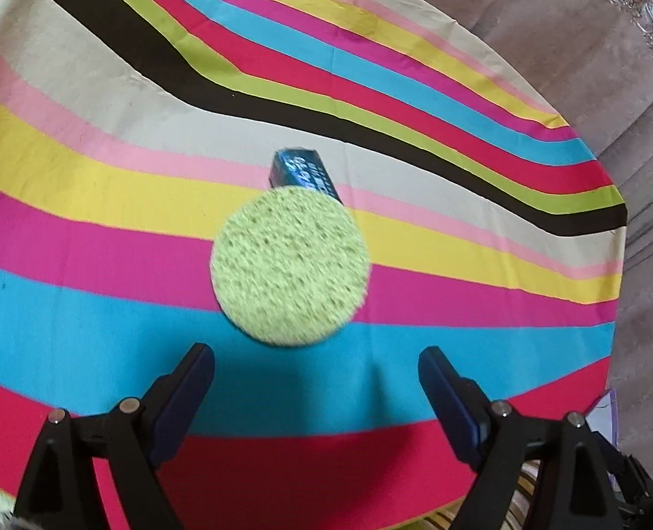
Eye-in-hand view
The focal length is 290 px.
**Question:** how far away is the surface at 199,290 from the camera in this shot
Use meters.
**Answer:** It's roughly 0.142 meters from the lens.

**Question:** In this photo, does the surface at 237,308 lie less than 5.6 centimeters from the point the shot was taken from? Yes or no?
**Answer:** no

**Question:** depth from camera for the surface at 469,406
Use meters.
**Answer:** Roughly 0.074 meters from the viewpoint.

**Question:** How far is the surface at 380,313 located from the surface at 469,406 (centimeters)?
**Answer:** My estimate is 10.7 centimeters.

